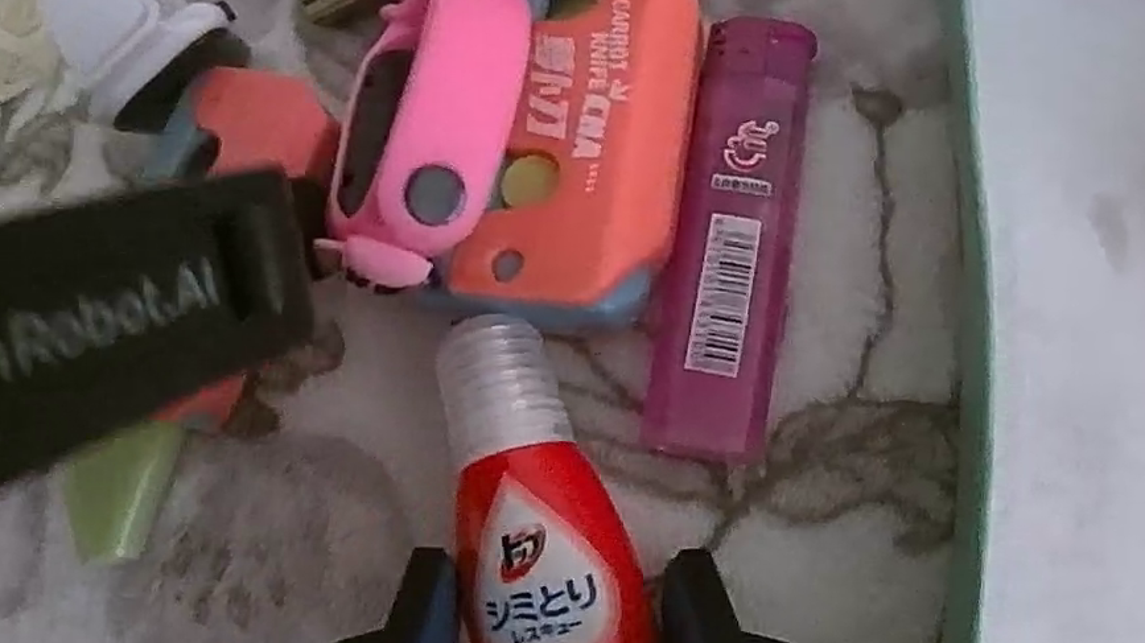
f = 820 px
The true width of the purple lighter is 0.019m.
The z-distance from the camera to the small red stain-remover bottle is 0.108m.
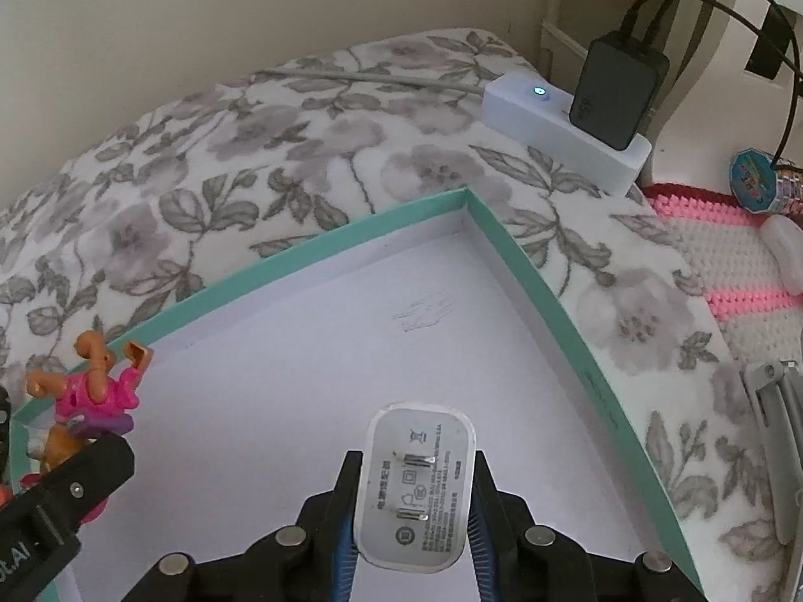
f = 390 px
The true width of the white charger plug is 0.027m.
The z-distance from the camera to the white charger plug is 0.090m.
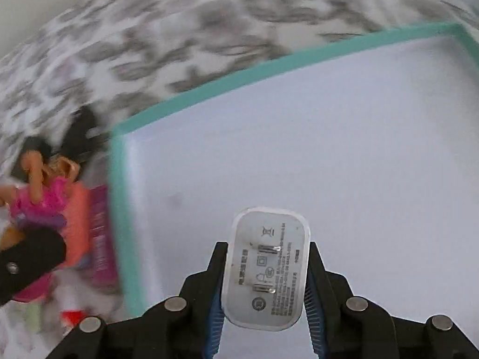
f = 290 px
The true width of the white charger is 0.027m.
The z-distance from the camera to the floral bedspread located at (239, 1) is 0.239m.
